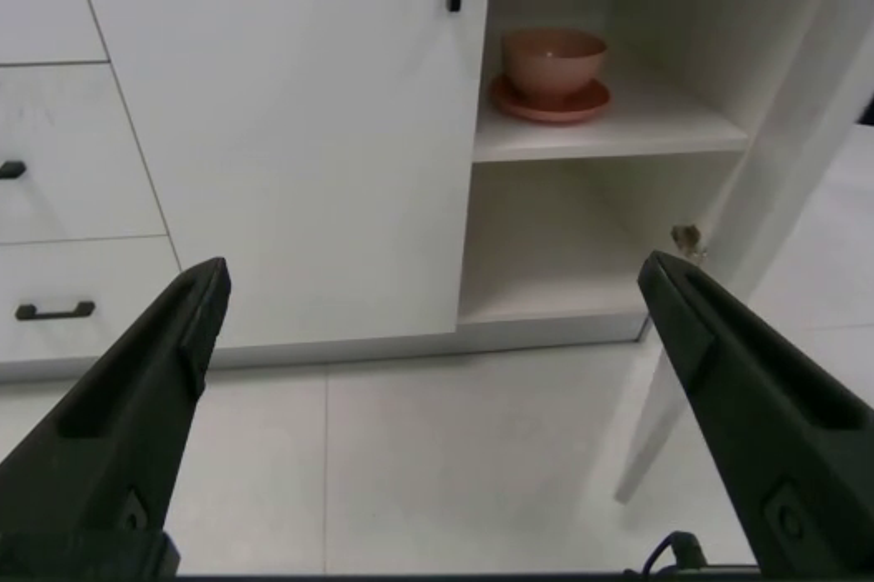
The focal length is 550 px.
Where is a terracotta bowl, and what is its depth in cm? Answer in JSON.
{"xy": [559, 72], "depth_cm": 71.5}
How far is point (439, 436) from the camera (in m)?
0.832
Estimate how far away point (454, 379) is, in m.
0.902
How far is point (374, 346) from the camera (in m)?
0.899
